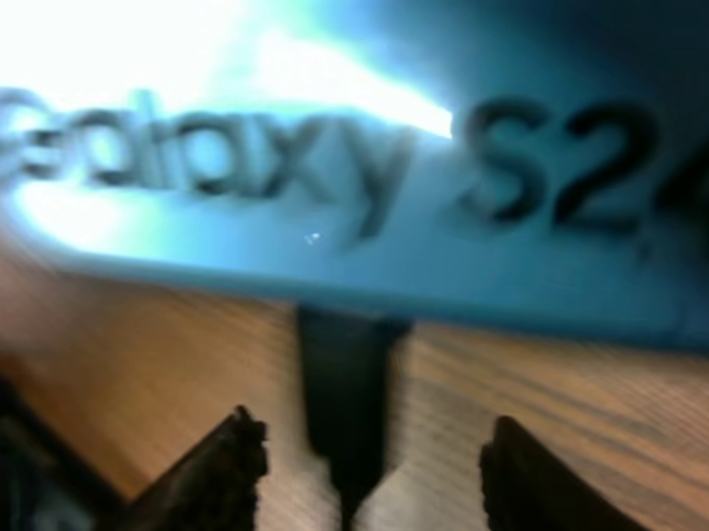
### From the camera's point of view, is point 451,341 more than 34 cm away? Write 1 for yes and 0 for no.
0

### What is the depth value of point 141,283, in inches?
11.6 in or so.

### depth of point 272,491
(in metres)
Estimated at 0.260 m.

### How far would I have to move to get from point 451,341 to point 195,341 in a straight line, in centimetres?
I get 14.6 cm.

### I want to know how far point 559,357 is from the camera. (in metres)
It's roughly 0.211 m from the lens.

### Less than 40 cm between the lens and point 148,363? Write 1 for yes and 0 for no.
1

